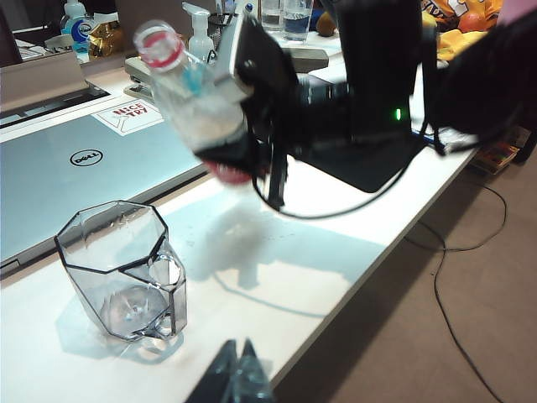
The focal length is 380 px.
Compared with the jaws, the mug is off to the left.
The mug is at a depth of 27 cm.
